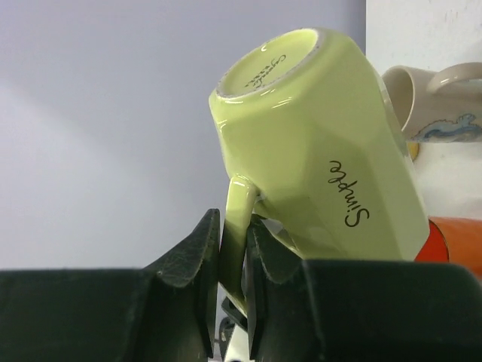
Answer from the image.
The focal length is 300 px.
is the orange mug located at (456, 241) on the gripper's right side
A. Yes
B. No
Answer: A
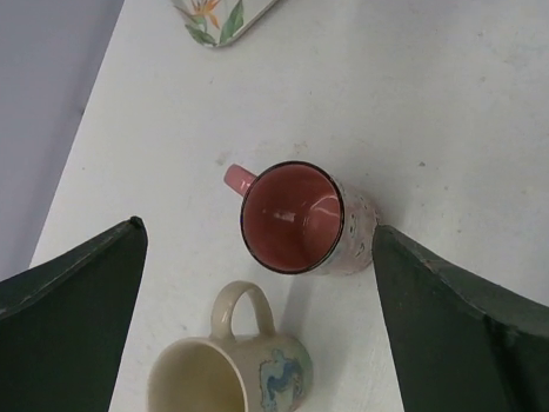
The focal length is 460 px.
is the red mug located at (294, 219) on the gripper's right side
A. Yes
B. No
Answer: A
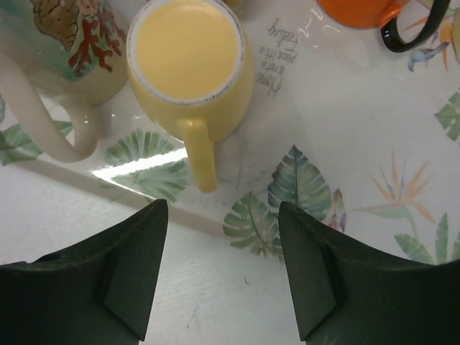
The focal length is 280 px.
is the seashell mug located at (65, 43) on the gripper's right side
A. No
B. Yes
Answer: A
